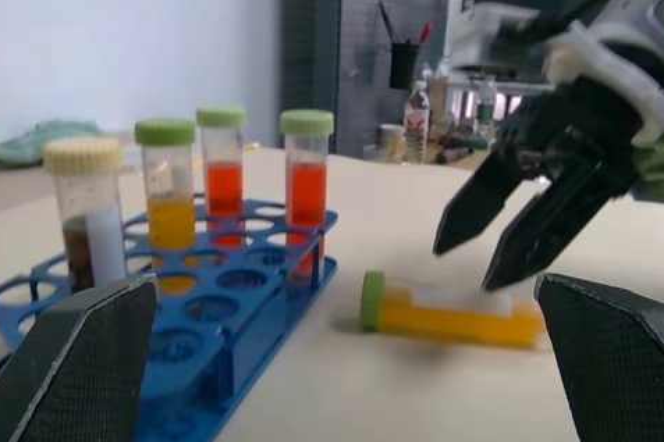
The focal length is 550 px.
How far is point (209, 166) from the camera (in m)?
0.39
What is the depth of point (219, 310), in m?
0.27
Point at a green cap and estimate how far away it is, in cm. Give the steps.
Pixel: (298, 121)
Edge pixels: (280, 123), (333, 123)
Size in the image = 333 - 280 = 53 px
Actual size ≈ 3.4 cm
Distance = focal length × actual size / size in the image = 550 × 3.4 / 53 = 35.3 cm
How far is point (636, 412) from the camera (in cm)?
7.3
